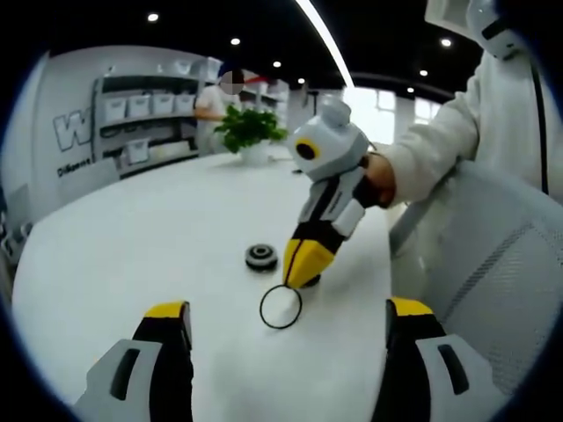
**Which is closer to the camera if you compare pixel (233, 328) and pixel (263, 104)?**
pixel (233, 328)

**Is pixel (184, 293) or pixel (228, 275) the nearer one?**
pixel (184, 293)

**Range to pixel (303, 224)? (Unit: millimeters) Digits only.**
200

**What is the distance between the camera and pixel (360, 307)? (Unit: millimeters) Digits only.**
178

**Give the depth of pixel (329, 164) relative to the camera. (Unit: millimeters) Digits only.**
187

